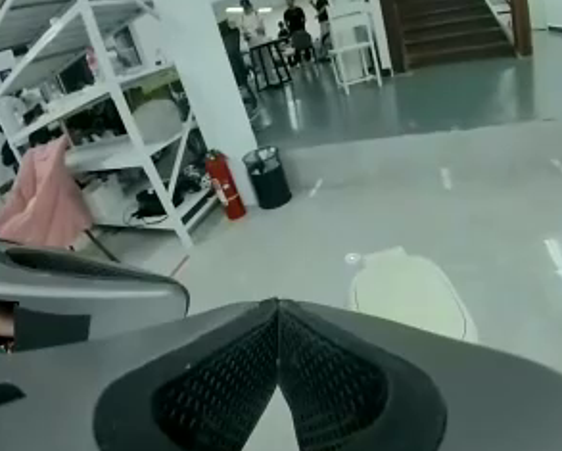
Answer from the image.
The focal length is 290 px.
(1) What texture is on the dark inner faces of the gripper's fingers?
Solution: A grid of small bumps or holes
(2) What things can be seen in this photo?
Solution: Shelves, fire extinguisher, bin, pink cloth, chairs, table, people, stairs, toilet-seat-shaped object, gripper
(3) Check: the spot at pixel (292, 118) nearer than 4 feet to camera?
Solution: no
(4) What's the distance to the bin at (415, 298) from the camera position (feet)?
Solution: Its depth is about 1.8 feet.
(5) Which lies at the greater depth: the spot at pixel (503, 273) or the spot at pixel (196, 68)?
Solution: The spot at pixel (196, 68) lies farther out.
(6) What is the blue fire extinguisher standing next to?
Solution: The fire extinguisher is actually red, and it stands next to a black bin.
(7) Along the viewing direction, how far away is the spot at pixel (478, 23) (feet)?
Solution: I'd estimate 7.8 feet.
